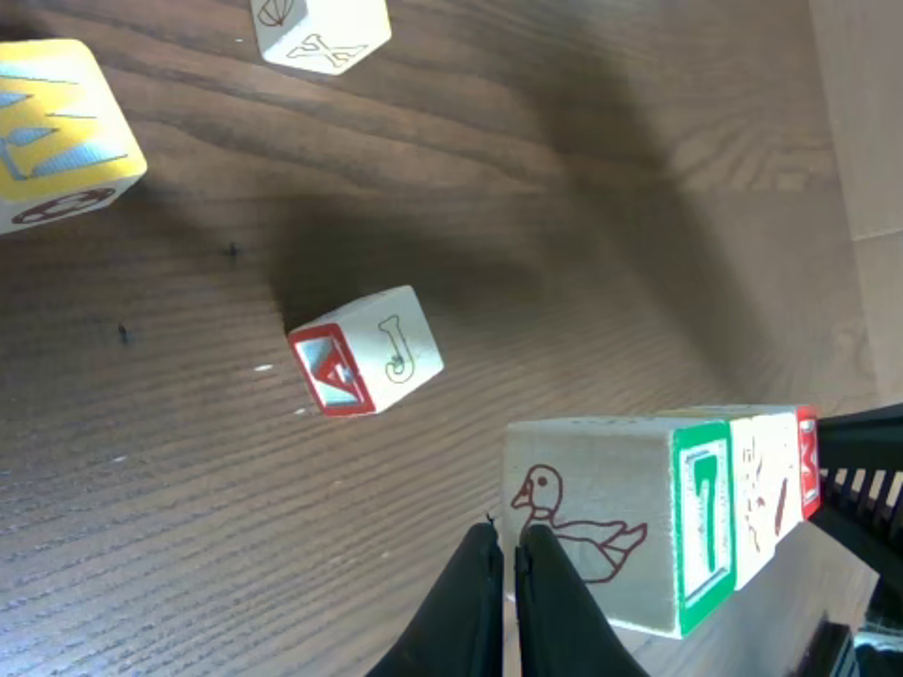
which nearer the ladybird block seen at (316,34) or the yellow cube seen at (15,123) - The yellow cube.
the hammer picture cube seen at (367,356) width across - 0.040 m.
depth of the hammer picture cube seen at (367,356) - 0.176 m.
